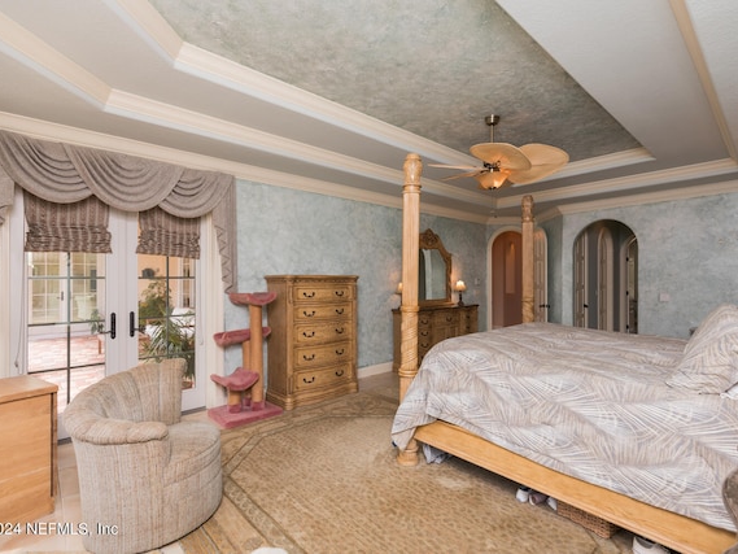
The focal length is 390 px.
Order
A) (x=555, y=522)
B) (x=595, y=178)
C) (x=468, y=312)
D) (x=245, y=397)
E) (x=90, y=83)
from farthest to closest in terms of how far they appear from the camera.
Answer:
(x=468, y=312), (x=595, y=178), (x=245, y=397), (x=90, y=83), (x=555, y=522)

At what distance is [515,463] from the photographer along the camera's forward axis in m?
2.21

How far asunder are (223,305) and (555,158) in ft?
10.9

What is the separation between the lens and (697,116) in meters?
2.93

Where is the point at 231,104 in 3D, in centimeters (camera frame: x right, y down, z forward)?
(-103, -130, 299)

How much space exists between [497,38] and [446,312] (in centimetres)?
399

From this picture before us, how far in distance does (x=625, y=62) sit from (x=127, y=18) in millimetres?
2761

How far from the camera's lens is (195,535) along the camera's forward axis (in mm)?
2063

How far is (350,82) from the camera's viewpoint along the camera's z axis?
290cm

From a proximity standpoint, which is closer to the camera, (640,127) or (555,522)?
(555,522)

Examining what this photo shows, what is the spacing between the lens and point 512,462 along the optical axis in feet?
7.27

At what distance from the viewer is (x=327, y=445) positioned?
305 centimetres

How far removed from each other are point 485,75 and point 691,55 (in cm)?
120

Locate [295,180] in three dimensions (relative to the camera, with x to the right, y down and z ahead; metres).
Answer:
(-0.83, -1.09, 4.47)

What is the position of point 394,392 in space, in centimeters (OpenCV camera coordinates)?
(31, 132, 444)

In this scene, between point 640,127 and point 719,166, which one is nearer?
point 640,127

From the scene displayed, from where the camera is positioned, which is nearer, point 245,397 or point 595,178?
point 245,397

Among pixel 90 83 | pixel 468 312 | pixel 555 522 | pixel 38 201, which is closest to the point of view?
pixel 555 522

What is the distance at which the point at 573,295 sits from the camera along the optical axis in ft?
19.1

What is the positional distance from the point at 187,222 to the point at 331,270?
1.71 m

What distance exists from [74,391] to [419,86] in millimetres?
3731

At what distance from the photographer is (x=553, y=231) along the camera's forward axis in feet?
20.4

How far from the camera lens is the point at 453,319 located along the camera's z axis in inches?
232
